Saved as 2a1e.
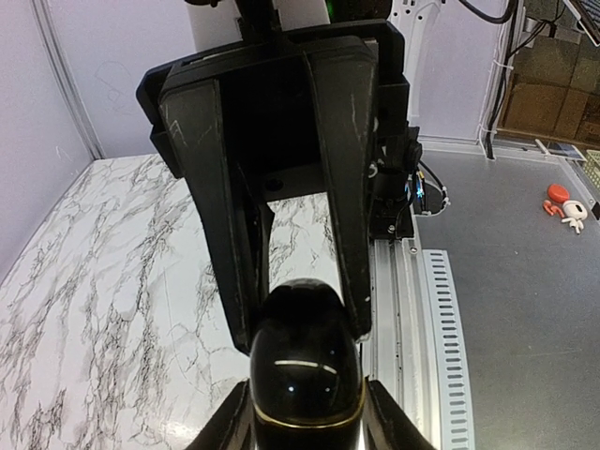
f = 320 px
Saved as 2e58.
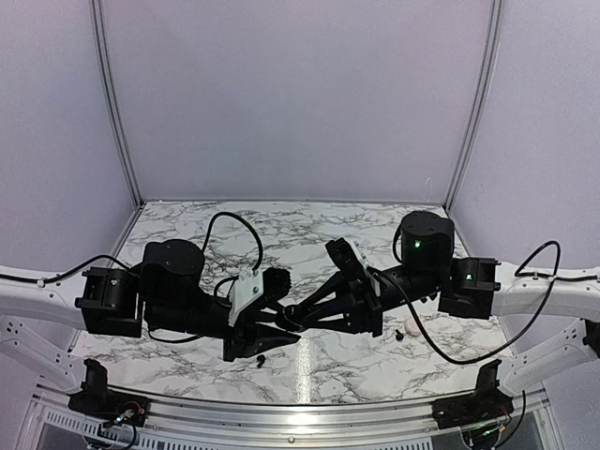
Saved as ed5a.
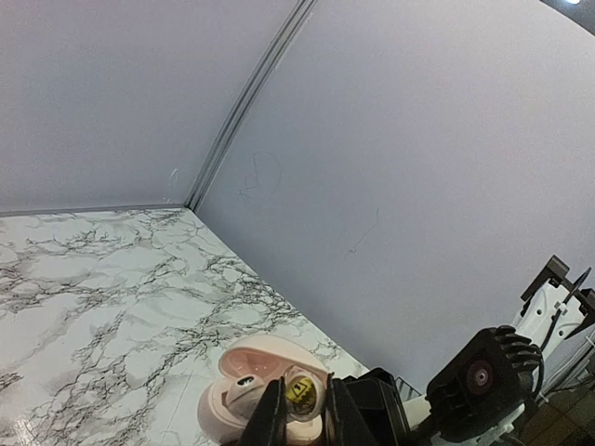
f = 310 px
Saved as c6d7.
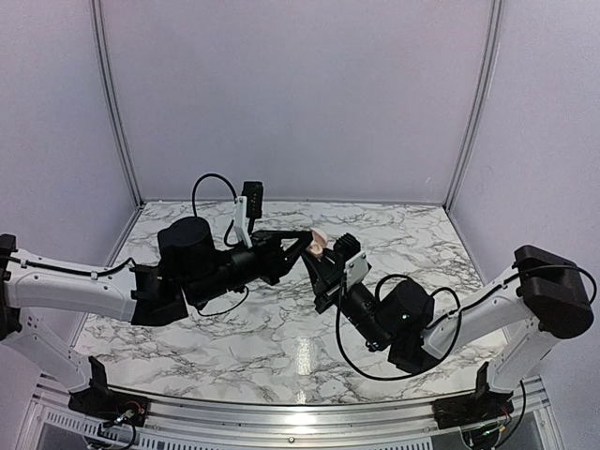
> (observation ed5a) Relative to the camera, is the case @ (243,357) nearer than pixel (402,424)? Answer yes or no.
Yes.
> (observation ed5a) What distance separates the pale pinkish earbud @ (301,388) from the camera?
9.4 cm.
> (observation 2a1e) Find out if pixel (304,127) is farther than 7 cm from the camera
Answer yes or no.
Yes.
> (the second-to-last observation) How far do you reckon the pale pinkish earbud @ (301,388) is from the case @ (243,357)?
2.6 cm.
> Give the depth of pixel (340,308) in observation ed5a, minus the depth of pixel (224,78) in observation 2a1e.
62.7 cm.
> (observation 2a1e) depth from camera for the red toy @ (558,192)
48.0 cm.
